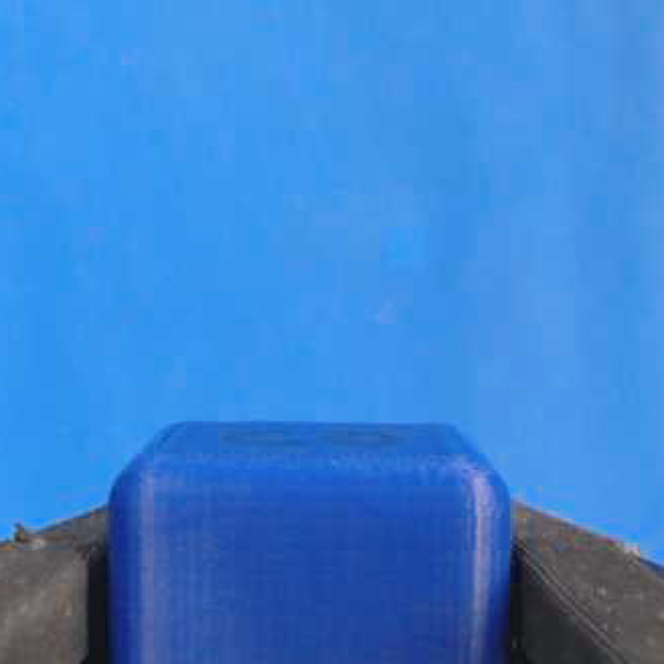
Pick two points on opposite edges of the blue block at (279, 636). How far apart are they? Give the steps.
True size ≈ 4.1 cm
Edge pixels: (108, 636), (507, 636)
Size in pixels = 507 - 108 = 399 px
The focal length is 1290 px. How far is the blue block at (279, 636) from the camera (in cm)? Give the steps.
Depth = focal length × true size / size in pixels = 1290 × 4.1 / 399 = 13.3 cm
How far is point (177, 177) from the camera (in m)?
0.36
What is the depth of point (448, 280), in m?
0.36
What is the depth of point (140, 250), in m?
0.36
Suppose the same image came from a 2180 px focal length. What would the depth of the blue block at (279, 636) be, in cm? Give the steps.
Depth = focal length × true size / size in pixels = 2180 × 4.1 / 399 = 22.4 cm
